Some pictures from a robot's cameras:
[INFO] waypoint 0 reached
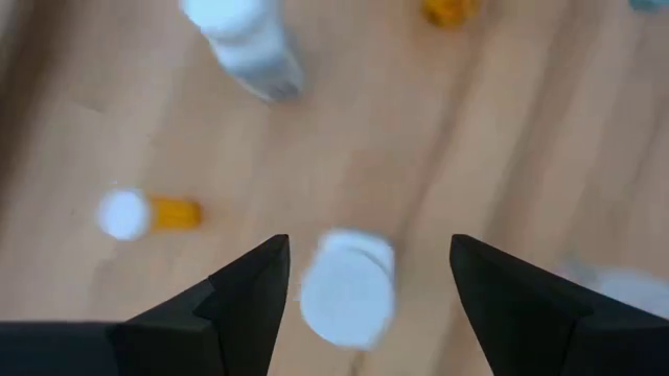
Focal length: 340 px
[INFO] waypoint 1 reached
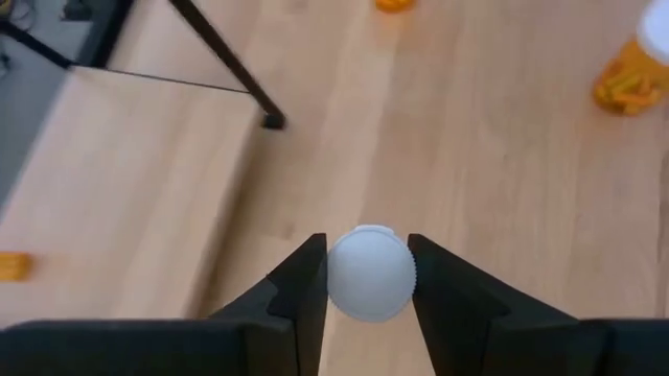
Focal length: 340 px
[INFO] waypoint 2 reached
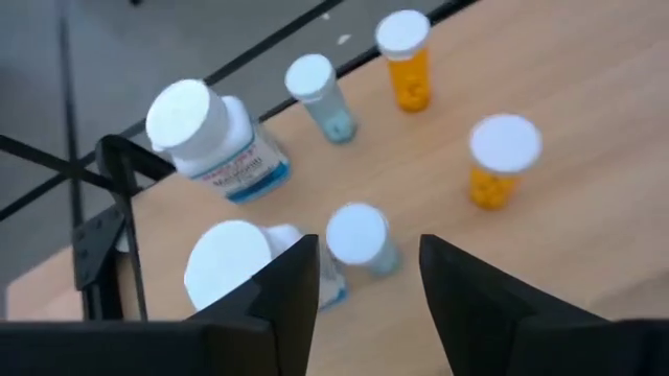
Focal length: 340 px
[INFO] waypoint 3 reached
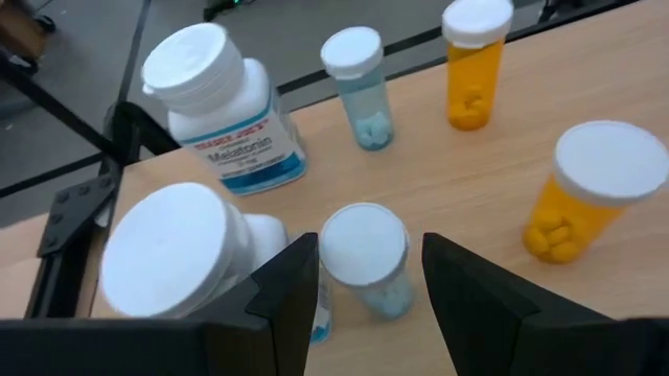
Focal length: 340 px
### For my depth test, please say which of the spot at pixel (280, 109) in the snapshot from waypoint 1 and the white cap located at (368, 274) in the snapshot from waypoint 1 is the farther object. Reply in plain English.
Looks like the spot at pixel (280, 109) in the snapshot from waypoint 1.

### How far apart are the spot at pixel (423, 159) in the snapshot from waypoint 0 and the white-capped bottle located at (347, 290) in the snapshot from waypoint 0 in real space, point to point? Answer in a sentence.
That's roughly 115 mm.

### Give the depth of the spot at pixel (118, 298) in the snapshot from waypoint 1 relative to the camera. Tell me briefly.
Roughly 229 mm from the viewpoint.

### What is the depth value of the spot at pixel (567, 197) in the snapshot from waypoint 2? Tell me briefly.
About 178 mm.

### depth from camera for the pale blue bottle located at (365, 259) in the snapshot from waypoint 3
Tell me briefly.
Around 97 mm.

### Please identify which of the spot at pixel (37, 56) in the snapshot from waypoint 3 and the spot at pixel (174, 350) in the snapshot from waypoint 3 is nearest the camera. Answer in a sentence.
That's the spot at pixel (174, 350) in the snapshot from waypoint 3.

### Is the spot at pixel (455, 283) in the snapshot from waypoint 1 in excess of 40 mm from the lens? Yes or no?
yes

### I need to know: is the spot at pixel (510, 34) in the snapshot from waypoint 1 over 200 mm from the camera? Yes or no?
yes

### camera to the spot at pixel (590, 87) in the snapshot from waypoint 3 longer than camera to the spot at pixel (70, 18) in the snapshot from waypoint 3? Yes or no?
no

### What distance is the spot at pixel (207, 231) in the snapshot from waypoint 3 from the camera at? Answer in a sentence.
I'd estimate 88 mm.

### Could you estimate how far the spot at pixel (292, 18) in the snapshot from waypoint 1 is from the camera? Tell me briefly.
Maybe 312 mm.

